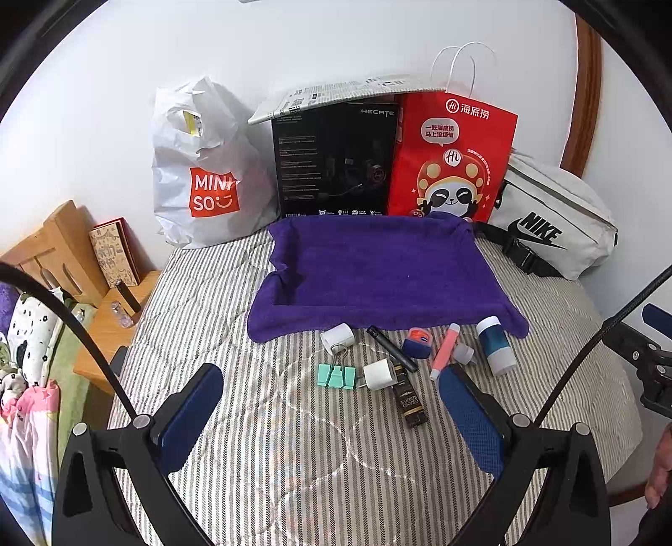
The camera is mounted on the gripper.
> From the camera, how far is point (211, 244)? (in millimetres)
444
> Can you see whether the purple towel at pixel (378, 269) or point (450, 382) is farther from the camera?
purple towel at pixel (378, 269)
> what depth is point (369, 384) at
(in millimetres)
260
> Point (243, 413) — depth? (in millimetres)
254
